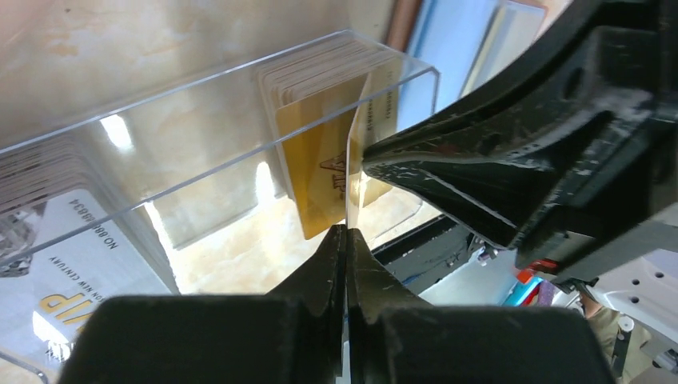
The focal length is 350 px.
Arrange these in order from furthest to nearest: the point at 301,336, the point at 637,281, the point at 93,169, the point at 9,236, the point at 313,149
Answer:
the point at 637,281 > the point at 313,149 > the point at 93,169 > the point at 9,236 > the point at 301,336

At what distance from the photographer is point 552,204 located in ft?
0.358

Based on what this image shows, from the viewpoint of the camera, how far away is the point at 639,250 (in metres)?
0.094

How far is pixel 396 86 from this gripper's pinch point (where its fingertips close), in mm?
73

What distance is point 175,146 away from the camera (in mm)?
163

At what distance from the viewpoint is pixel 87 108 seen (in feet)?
0.438

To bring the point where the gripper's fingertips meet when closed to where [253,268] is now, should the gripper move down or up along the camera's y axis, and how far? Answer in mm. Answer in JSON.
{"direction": "down", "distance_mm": 36}

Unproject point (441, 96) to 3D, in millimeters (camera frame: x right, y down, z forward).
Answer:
(70, -69, 248)

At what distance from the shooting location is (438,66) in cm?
22.6

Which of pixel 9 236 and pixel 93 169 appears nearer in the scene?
pixel 9 236

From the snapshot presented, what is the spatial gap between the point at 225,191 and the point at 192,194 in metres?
0.019

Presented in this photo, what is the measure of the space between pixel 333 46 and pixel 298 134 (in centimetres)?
5.4

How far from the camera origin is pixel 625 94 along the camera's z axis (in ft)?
0.231

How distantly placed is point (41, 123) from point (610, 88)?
17.9cm

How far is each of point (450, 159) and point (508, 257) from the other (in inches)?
25.38

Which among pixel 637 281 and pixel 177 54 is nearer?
pixel 177 54

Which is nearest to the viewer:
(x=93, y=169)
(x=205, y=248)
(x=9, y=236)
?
(x=9, y=236)

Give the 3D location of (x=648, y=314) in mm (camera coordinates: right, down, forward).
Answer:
(315, 126, 354)

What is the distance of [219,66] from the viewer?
0.505ft

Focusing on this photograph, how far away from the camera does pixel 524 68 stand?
0.112m

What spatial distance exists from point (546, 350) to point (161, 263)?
0.171m

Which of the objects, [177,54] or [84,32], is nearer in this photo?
[84,32]

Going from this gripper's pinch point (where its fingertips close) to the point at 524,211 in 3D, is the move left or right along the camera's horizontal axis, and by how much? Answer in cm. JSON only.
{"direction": "right", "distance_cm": 7.0}

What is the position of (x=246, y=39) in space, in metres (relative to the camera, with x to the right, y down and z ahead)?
(-0.044, -0.068, 0.154)

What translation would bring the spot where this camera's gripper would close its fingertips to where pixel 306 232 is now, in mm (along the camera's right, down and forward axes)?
(-21, 2, 37)

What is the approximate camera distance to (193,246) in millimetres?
206

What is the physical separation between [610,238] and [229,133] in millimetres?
161
